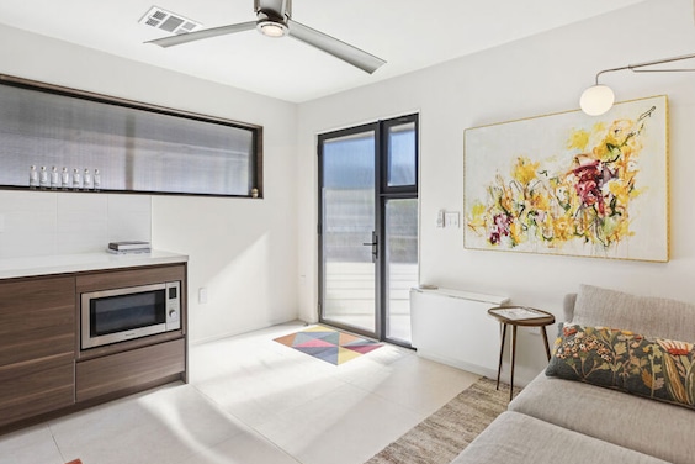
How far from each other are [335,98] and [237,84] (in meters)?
1.04

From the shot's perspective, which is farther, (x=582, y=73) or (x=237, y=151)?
(x=237, y=151)

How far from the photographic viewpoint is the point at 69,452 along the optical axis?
7.05 feet

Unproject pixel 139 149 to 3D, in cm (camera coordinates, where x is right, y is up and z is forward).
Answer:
(-188, 75, 356)

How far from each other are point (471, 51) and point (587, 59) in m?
0.88

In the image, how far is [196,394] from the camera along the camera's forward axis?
9.26ft

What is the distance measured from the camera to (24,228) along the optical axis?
2880mm

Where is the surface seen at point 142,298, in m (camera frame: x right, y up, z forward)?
(-1.49, -0.48, 2.83)

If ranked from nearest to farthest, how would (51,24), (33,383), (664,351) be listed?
(664,351)
(33,383)
(51,24)

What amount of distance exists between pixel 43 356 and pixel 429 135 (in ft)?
10.6

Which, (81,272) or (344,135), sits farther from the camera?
(344,135)

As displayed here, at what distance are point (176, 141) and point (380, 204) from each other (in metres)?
2.09

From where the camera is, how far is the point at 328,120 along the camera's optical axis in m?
4.32

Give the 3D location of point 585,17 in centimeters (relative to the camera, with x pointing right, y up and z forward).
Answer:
(162, 145, 250)

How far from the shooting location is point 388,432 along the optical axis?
89.4 inches

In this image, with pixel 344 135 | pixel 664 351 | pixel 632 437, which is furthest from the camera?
pixel 344 135

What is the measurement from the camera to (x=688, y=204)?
217 cm

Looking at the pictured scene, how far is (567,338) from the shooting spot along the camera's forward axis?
1992mm

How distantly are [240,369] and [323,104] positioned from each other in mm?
2923

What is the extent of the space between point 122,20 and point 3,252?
1.84 m

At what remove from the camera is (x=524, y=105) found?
283 cm

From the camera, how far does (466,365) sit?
3.10m

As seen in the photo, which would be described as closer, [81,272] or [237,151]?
[81,272]
